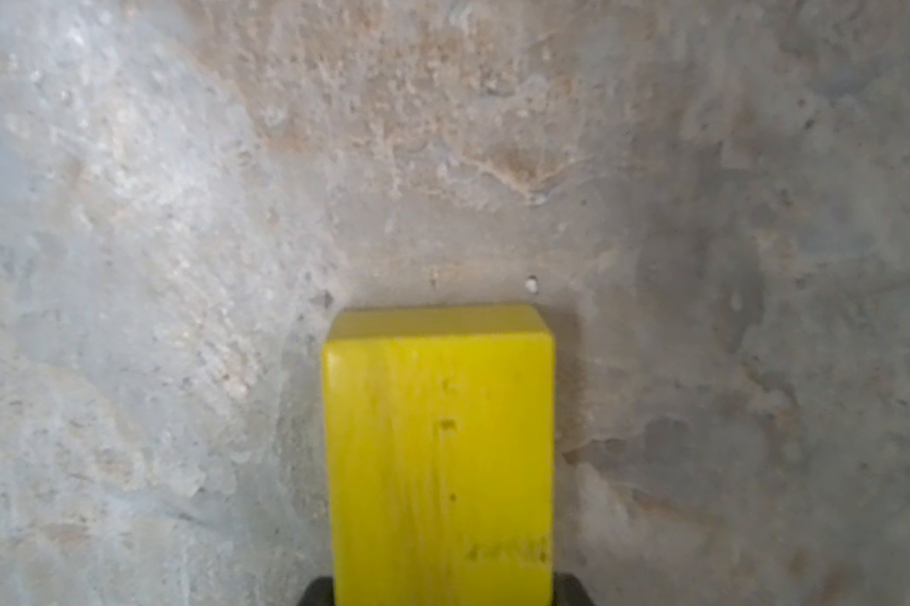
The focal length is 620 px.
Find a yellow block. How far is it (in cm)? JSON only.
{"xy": [434, 380], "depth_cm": 7.9}
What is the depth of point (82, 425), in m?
0.096
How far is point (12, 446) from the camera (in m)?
0.096
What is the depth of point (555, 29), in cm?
8.9
